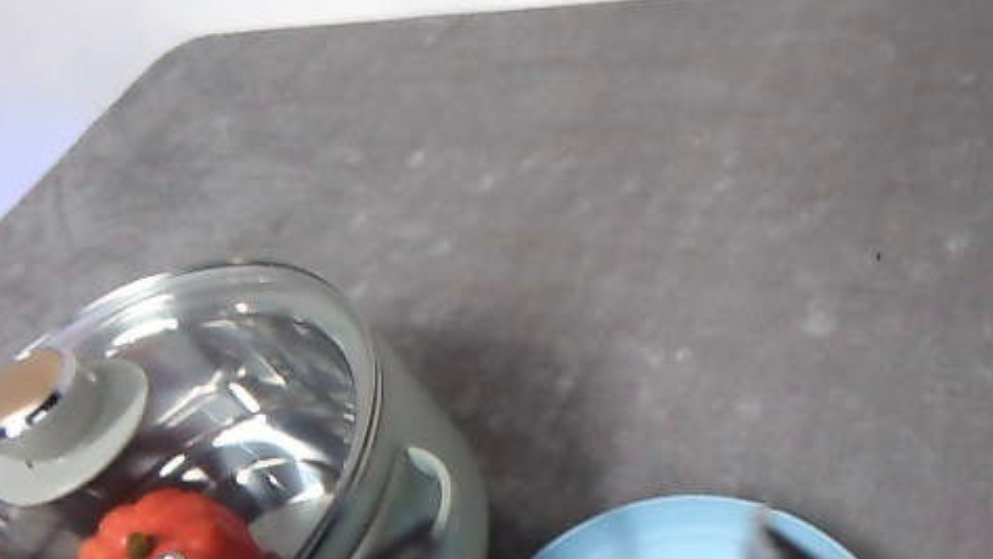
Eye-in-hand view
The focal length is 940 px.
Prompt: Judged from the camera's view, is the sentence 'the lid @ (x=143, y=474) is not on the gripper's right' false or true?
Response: true

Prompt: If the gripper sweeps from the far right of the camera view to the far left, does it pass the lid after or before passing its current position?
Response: after

